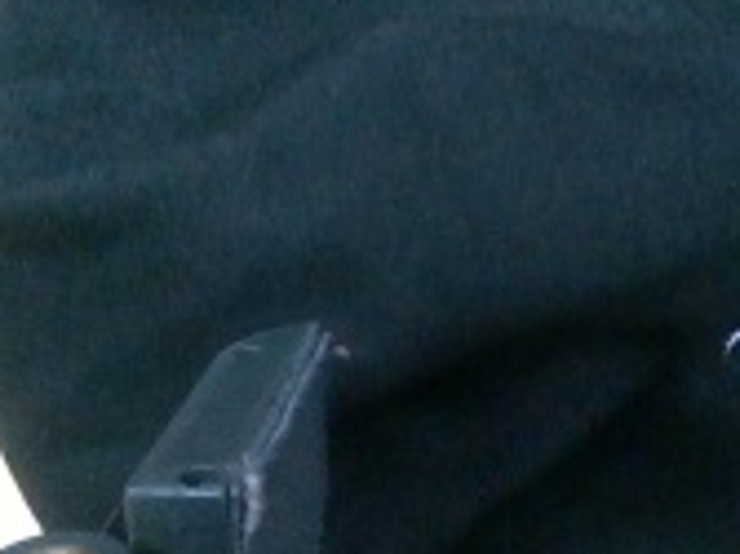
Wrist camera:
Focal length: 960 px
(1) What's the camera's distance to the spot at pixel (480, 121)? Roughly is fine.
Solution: ~12 cm
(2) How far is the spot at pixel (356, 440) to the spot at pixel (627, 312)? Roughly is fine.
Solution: ~4 cm
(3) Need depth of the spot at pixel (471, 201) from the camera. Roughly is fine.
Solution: ~12 cm
